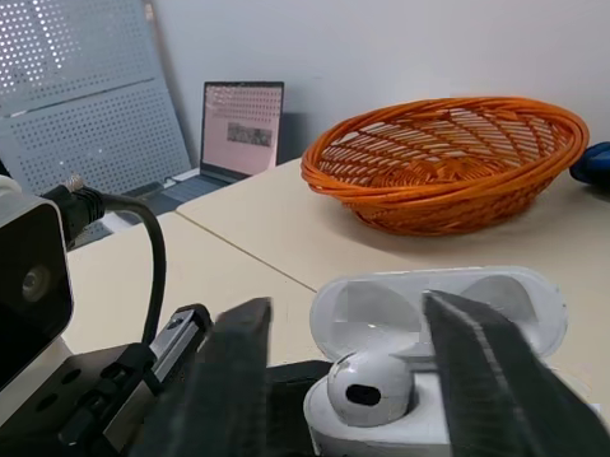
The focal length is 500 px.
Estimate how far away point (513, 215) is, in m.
0.520
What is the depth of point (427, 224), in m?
0.495
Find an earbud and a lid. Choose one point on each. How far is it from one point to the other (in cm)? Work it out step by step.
Earbud: at (371, 385), depth ≈ 10.9 cm
Lid: at (371, 311), depth ≈ 12.5 cm
Offset in the image plane ≈ 1.5 cm
Depth offset = 12.5 − 10.9 = 1.6 cm
Total distance = √(offset in the image plane² + depth offset²) = √(1.5² + 1.6²) = 2.2 cm
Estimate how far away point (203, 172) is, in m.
1.159
